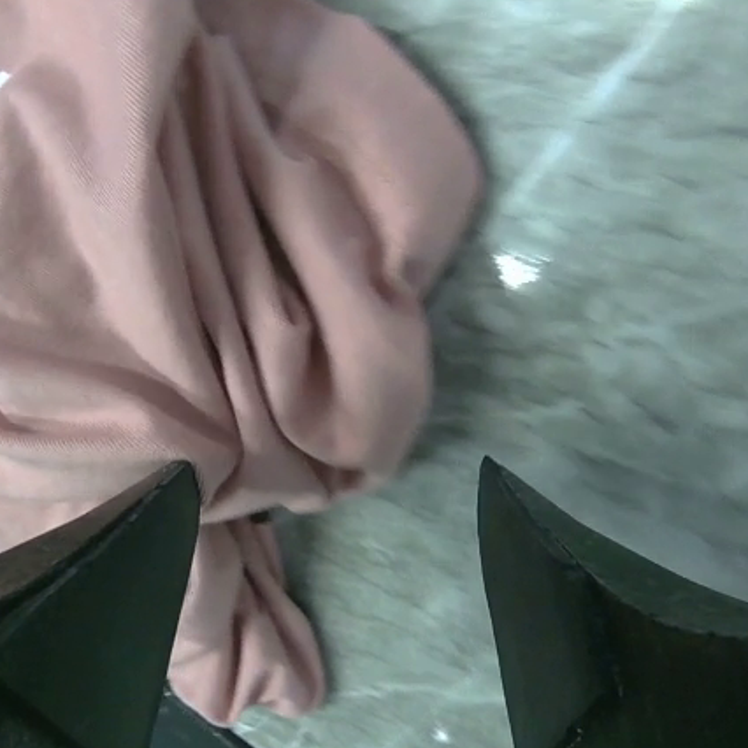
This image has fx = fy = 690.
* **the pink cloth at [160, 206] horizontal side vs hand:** left
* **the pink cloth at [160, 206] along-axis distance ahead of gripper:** 29 millimeters
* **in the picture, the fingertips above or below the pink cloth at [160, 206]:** below
